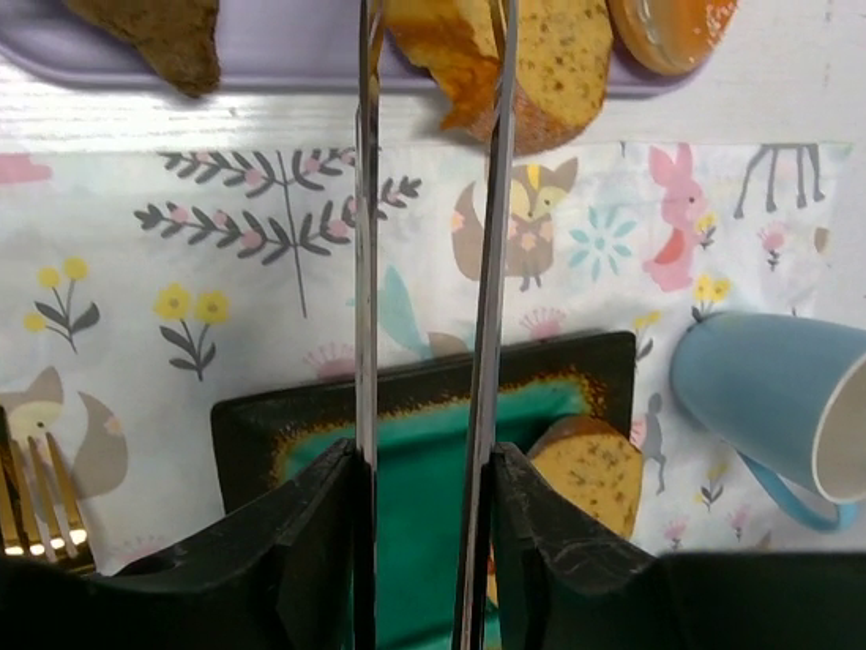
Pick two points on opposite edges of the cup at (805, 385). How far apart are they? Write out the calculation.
Actual size ≈ 8.5 cm
Edge pixels: (742, 458), (855, 328)
Size in pixels = sqrt((855 - 742)^2 + (458 - 328)^2) = 172 px
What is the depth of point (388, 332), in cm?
28.0
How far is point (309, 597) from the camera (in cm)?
9.7
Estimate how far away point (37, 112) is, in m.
0.21
